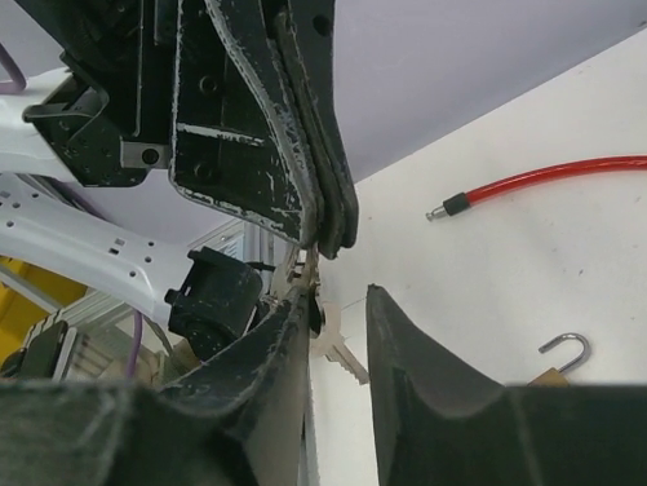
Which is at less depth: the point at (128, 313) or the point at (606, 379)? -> The point at (606, 379).
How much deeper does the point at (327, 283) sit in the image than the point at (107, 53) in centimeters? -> Around 33.2 centimeters.
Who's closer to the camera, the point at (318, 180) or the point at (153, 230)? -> The point at (318, 180).
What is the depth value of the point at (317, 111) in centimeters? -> Around 14.5 centimeters.
